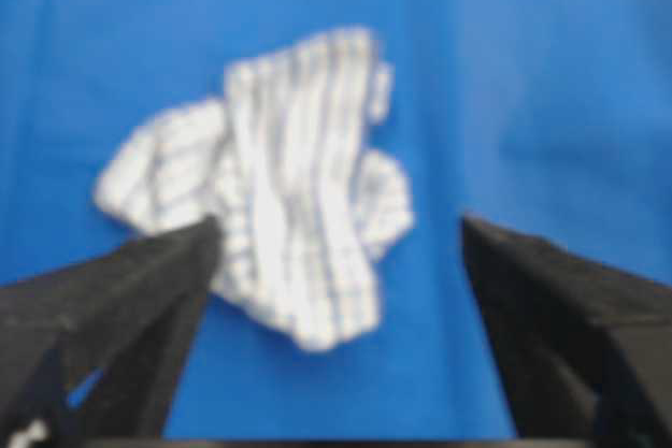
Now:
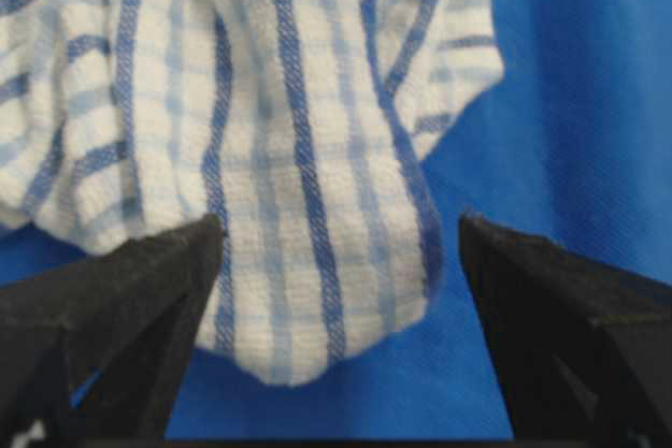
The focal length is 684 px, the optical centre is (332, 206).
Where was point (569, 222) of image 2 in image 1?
[445, 317]
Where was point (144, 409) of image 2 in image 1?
on the gripper
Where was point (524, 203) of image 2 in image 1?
[424, 308]
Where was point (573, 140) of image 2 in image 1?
[448, 279]
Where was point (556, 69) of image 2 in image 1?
[440, 246]
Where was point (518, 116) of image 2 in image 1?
[422, 268]
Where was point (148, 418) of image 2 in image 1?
on the gripper
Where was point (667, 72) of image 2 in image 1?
hidden
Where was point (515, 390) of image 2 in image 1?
on the gripper
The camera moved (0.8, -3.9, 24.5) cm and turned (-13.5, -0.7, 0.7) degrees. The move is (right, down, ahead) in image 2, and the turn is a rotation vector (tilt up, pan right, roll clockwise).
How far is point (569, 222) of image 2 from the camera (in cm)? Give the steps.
Match in image 1: (445, 317)
Lens distortion: small
Without the rotation = (445, 317) rotated by (13.5, 0.7, -0.7) degrees = (453, 153)
Disparity in x = 453 − 569 = -116 px
Pixels from centre = 453 − 332 = 121 px
Depth = (focal length × move right − pixels from centre × move ahead) ÷ disparity = (684 × 0.8 − 121 × 24.5) ÷ (-116) = (547.2 − 2964.5) ÷ (-116) = -2417.3 ÷ (-116) = 20.8 cm
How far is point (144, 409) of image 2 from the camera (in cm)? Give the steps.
Match in image 1: it moves with the camera, so can't triangulate
Depth by eye ≈ 12.6 cm
